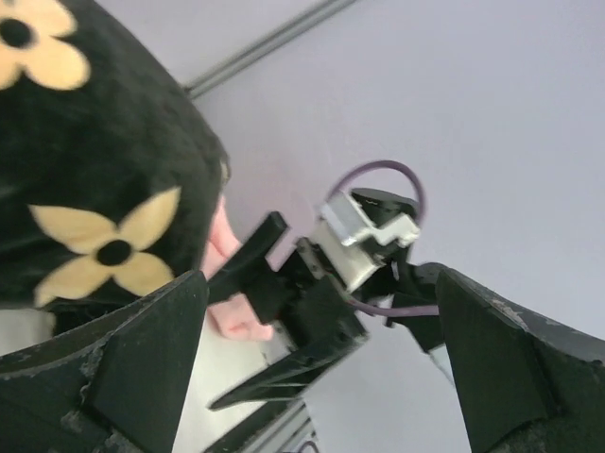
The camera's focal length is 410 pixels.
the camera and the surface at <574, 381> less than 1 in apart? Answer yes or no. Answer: No.
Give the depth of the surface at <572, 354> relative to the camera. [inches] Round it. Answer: Approx. 3 in.
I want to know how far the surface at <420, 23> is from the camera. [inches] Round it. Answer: Approx. 30 in.
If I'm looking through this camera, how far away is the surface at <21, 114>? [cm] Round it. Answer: Approx. 33 cm.
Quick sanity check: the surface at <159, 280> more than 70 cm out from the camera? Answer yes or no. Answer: No.
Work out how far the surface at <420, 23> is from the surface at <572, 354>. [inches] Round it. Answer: Approx. 32 in.
